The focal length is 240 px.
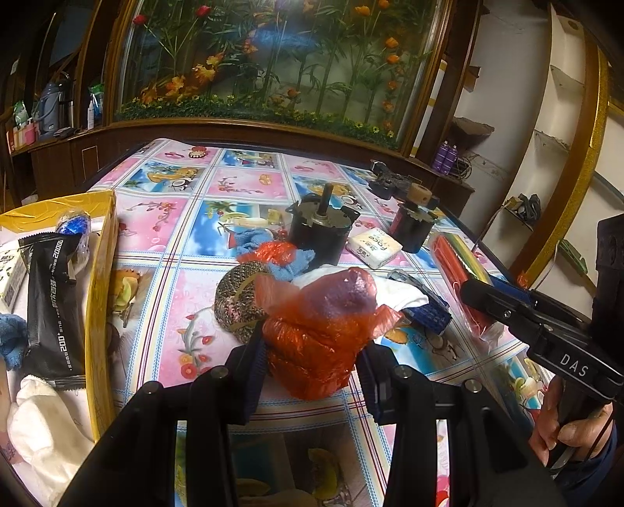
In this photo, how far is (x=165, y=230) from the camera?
9.51 inches

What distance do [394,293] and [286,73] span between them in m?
1.339

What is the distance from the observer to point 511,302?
0.110m

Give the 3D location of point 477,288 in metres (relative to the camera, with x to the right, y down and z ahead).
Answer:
(0.110, 0.017, 0.131)

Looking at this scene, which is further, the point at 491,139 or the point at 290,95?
the point at 491,139

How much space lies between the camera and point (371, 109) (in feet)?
3.998

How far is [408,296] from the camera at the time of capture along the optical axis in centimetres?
15.3

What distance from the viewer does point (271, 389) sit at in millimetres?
145

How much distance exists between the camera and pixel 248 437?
4.47 inches

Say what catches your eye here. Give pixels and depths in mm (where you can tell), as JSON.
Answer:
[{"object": "black sachet", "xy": [55, 308]}, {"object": "yellow box", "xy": [102, 296]}, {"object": "crumpled red plastic bag", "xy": [316, 335], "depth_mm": 87}, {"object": "white cloth", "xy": [394, 293], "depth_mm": 151}, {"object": "blue cloth", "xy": [12, 343]}, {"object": "black motor", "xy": [320, 230], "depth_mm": 213}]

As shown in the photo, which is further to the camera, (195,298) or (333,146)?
(333,146)

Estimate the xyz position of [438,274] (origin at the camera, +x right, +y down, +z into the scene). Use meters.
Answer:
(0.183, 0.018, 0.311)

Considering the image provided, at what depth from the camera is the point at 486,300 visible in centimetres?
12.5

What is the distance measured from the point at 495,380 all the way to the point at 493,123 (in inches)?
73.33

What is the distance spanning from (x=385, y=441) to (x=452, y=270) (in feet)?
0.428

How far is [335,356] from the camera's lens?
0.283ft

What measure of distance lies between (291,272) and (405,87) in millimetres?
1558

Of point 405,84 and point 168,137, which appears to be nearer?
point 168,137
